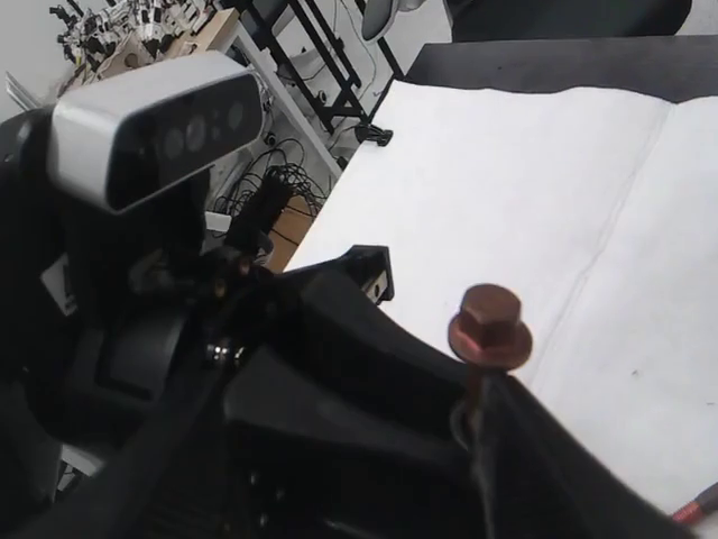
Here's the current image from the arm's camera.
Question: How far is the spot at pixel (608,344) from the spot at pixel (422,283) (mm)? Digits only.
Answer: 190

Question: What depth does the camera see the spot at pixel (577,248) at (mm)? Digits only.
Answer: 480

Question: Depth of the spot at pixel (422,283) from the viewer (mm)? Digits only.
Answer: 558

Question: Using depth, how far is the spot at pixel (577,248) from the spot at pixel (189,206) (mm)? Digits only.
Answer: 386

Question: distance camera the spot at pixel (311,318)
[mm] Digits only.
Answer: 170

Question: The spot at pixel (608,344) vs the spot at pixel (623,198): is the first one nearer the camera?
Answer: yep

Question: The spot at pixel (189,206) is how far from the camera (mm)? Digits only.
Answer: 173

